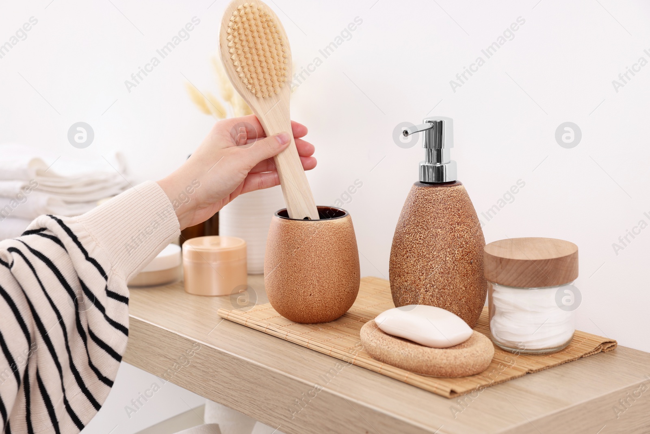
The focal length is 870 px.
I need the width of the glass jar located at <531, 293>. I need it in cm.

8.0

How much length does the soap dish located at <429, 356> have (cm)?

11.1

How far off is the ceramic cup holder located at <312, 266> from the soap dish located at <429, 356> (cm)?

15.8

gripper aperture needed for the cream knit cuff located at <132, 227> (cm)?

7.8

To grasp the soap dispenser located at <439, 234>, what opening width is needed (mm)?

85

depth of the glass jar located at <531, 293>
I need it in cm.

75.2

